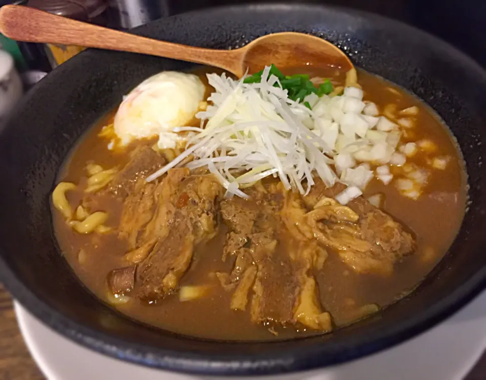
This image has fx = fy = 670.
Question: If I'm looking through this camera, how far away is the poached egg, in mm? Number only.
Answer: 298

Question: Tell me whether the spoon bowl @ [291, 52] is closer to the camera than the braised beef slice @ [259, 261]. True or false?
Answer: false

Question: How far is it from the spoon bowl @ [291, 52] over to the poached egg @ [159, 108], in mm? Number only.
Answer: 71

Question: How far is the point at [5, 214] away from the braised beef slice @ [259, 261], in mm? Number only.
Answer: 94

Question: For the point at [231, 25] and the point at [5, 214], how much farther from the camera is the first, in mm? Number only.
Answer: 81

Question: Determine the distance from the point at [337, 199] to the point at [213, 255]. Answer in mm. Number only.
Answer: 53

